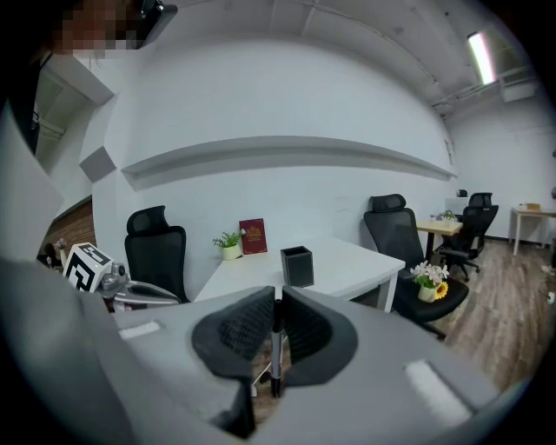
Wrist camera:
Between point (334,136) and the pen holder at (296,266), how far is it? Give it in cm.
91.4 centimeters
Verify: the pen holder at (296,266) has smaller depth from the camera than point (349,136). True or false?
true
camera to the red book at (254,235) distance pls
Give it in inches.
Close to 32.6 inches.
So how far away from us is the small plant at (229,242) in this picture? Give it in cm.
78.7 centimeters.
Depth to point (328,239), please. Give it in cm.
Close to 93.8 centimeters.
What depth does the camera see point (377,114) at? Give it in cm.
87.8 centimeters.
